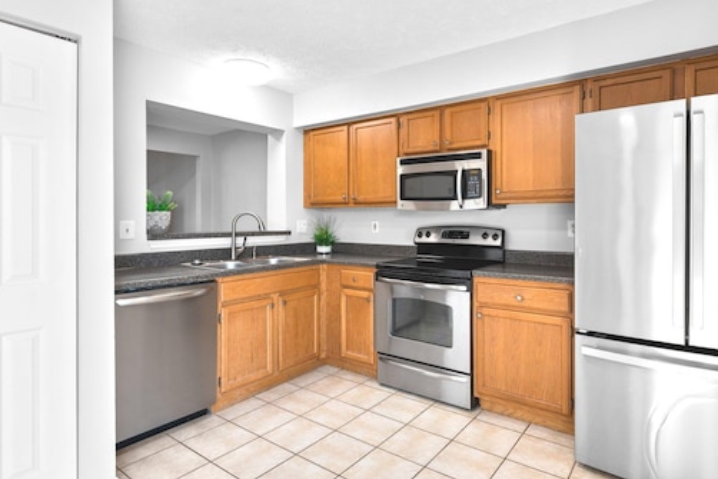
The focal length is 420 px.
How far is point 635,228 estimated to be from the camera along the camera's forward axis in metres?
1.87

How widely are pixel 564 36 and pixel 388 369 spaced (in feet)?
8.30

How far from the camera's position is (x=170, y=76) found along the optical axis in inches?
122

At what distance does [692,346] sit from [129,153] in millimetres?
3331

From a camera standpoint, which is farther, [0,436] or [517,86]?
[517,86]

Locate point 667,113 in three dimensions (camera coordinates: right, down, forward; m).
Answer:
(1.36, -0.55, 1.77)

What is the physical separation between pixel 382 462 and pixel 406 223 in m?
2.04

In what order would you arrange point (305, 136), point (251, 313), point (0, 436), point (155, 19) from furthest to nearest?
point (305, 136) > point (251, 313) > point (155, 19) > point (0, 436)

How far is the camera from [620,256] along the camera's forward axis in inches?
75.8

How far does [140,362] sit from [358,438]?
4.19 feet

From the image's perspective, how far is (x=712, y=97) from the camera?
166 centimetres

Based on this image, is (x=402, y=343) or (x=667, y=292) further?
(x=402, y=343)

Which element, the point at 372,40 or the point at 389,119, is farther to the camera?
the point at 389,119

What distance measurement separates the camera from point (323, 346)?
361 centimetres

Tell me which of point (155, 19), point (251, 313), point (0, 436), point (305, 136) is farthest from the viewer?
point (305, 136)

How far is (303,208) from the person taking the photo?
165 inches

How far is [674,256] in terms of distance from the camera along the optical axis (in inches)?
69.5

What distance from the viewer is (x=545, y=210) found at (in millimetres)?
2993

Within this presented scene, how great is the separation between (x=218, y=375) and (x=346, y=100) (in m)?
2.36

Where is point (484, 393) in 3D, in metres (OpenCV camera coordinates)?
(0.81, 0.99, 2.73)

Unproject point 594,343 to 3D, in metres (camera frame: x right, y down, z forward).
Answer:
(1.16, 0.51, 2.04)

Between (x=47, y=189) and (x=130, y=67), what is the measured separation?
4.74 ft

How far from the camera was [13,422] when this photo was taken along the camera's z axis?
1.77m
